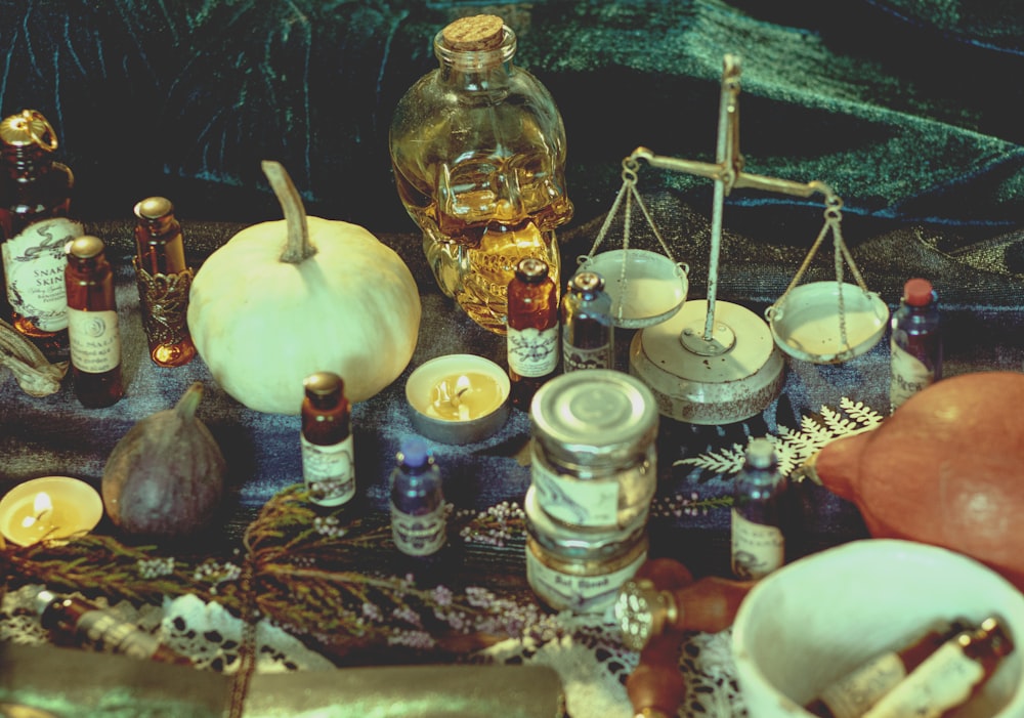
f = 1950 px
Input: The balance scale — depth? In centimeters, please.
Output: The camera depth at the balance scale is 80.5 cm.
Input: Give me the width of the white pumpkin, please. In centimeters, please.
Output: The real width of the white pumpkin is roughly 9.2 cm.
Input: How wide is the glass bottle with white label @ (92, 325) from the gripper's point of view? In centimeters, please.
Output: To grasp the glass bottle with white label @ (92, 325), the gripper must open about 2.0 cm.
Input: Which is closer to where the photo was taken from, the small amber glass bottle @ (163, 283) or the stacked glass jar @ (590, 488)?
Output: Checking the small amber glass bottle @ (163, 283) against the stacked glass jar @ (590, 488), the one with less depth is the stacked glass jar.
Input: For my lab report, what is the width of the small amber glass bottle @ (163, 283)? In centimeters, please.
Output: The physical width of the small amber glass bottle @ (163, 283) comes out to 2.3 cm.
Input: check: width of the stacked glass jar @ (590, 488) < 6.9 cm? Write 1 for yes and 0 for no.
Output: 1
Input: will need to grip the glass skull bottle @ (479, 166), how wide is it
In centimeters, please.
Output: In reality, the glass skull bottle @ (479, 166) is 7.2 cm wide.
